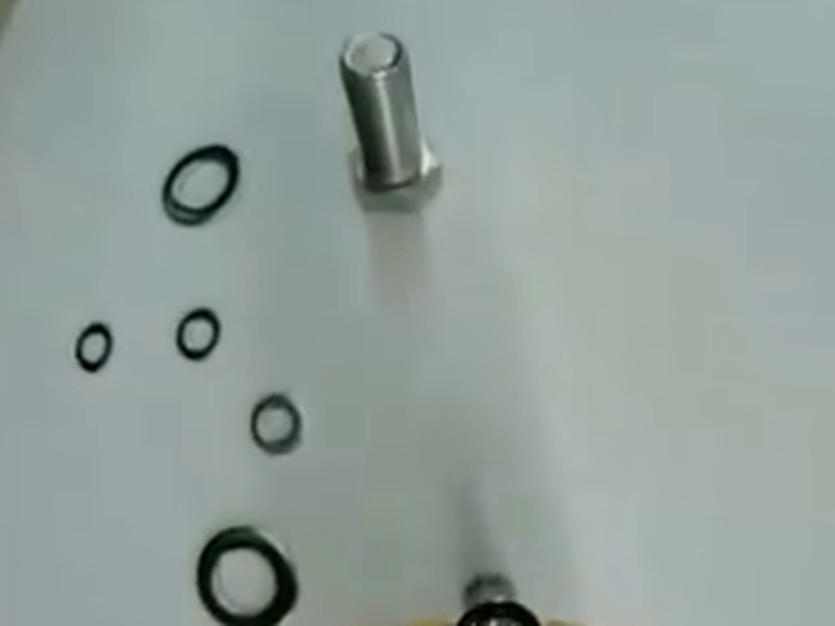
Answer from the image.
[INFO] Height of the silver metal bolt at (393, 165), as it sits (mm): 65
